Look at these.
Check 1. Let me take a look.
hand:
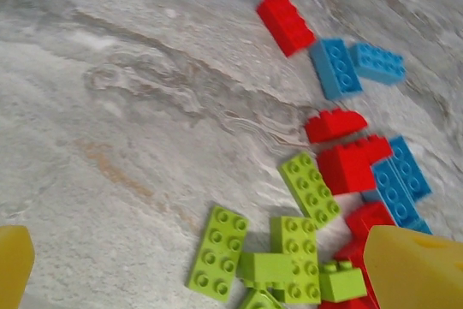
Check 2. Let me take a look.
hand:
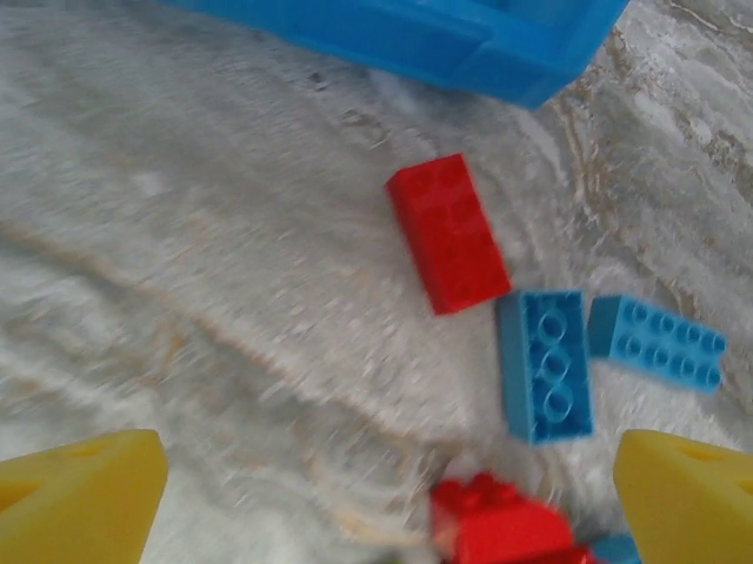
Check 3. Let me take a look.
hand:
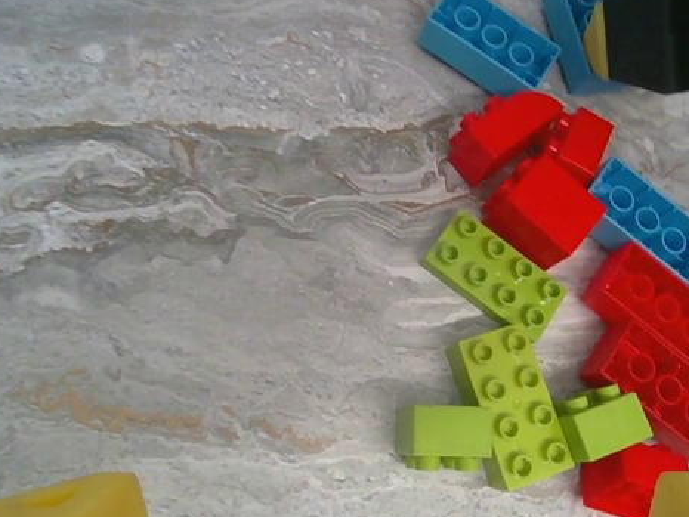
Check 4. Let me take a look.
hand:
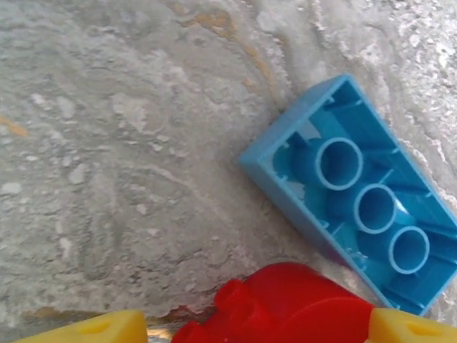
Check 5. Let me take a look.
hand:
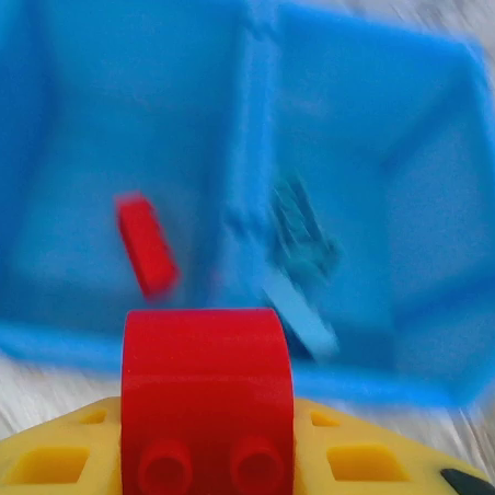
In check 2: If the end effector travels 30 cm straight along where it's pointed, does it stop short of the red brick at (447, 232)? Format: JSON {"result": false}
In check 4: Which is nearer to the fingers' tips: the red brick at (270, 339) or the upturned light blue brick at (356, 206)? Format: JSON {"result": "red brick"}
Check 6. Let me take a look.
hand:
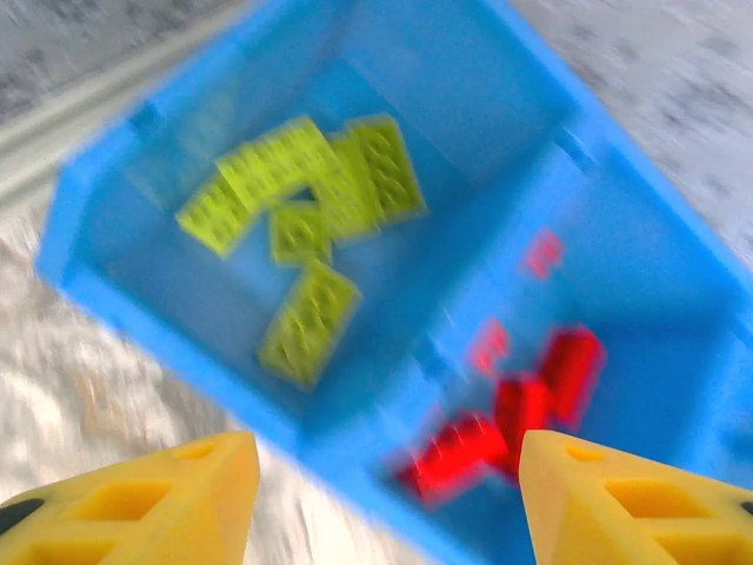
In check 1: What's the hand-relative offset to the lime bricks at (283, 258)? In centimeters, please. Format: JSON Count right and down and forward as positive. {"right_cm": 6.4, "down_cm": 12.8, "forward_cm": 11.0}
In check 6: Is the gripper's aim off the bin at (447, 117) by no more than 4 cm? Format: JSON {"result": false}
